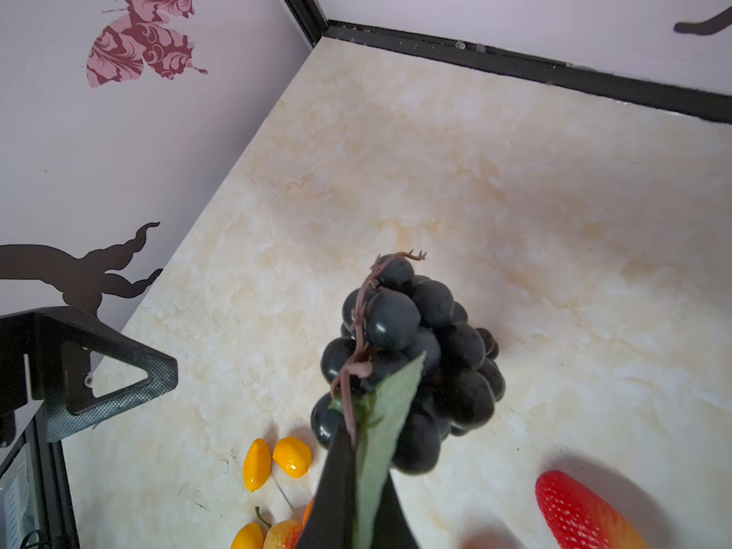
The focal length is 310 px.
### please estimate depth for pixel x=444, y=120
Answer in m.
The estimated depth of pixel x=444, y=120 from the camera is 0.326 metres.

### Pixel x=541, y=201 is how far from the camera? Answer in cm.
From the lens, pixel x=541, y=201 is about 26.4 centimetres away.

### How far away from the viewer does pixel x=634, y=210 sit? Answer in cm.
In this image, the depth of pixel x=634, y=210 is roughly 23.5 centimetres.

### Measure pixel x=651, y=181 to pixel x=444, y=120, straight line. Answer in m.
Between pixel x=651, y=181 and pixel x=444, y=120, the distance is 0.182 metres.

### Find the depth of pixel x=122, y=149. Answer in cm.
Looking through the camera, pixel x=122, y=149 is about 41.4 centimetres away.

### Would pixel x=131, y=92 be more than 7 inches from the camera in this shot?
yes

